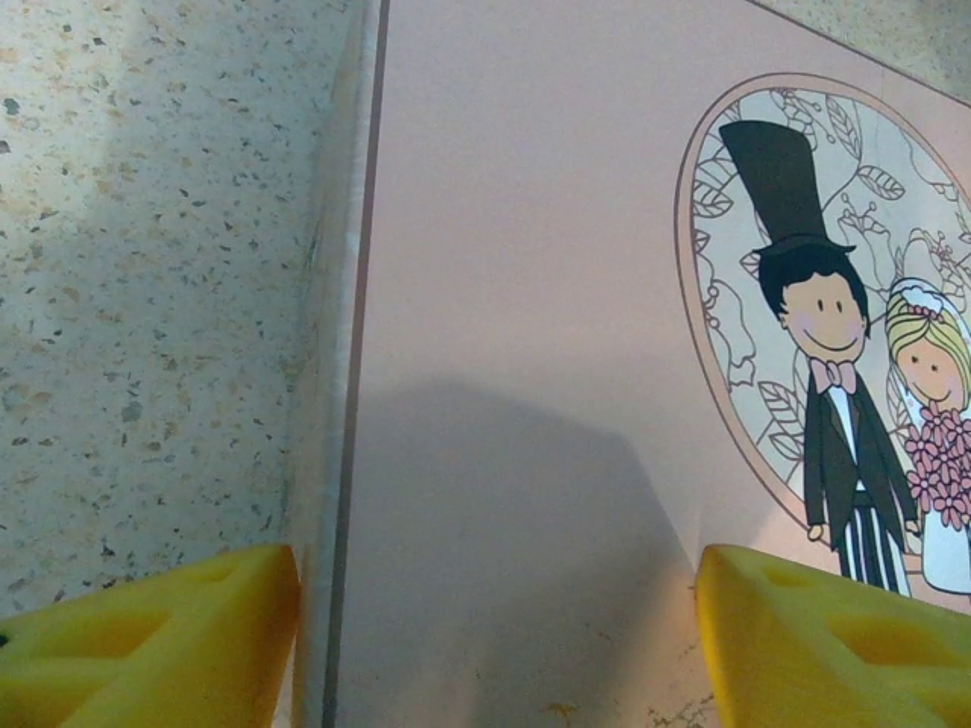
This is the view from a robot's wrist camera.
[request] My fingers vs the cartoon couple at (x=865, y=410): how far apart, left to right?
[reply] 78 mm to the right
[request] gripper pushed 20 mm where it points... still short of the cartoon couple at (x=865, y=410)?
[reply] yes
